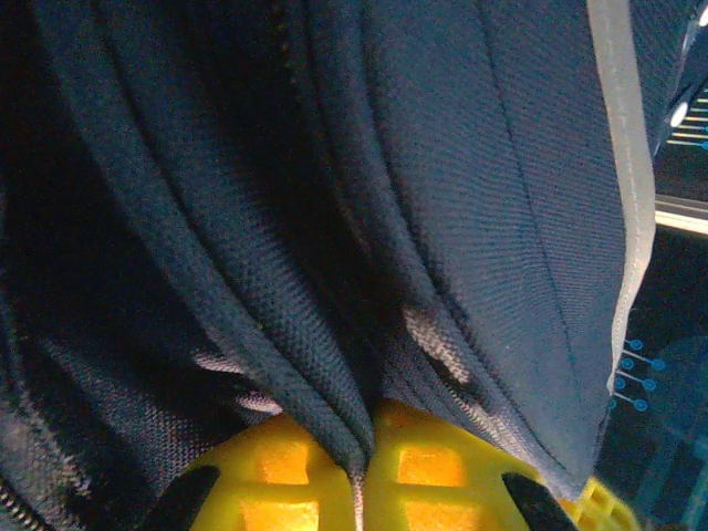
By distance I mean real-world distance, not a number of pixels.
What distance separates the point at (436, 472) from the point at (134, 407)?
2.3 inches
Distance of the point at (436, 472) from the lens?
2.9 inches
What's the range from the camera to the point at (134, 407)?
3.3 inches
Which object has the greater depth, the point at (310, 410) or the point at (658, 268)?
The point at (658, 268)
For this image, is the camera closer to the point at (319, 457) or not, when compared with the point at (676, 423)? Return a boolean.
True
